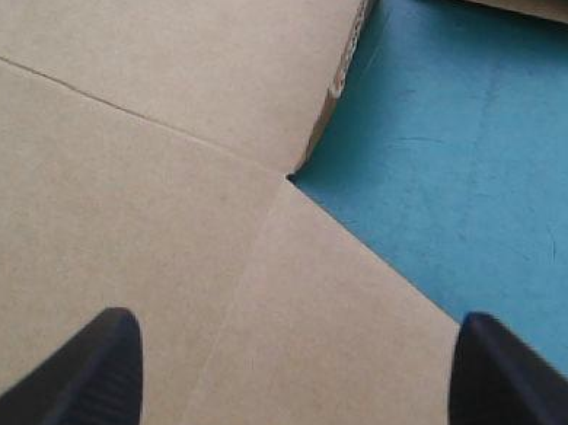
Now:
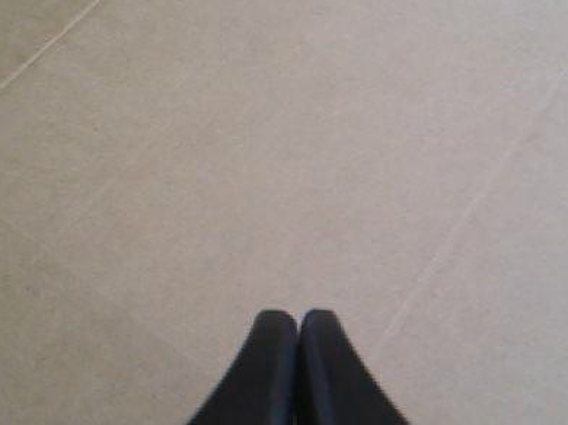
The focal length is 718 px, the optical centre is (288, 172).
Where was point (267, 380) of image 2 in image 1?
on the gripper
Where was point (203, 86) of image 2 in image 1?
hidden
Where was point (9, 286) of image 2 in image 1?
out of view
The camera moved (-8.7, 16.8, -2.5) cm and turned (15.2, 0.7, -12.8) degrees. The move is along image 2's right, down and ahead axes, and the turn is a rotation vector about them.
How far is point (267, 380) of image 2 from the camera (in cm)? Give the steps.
Match in image 1: it moves with the camera, so can't triangulate
Estimated depth ≈ 9.4 cm
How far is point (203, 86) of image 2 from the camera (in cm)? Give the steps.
Match in image 1: hidden, so can't triangulate
Estimated depth ≈ 30.4 cm
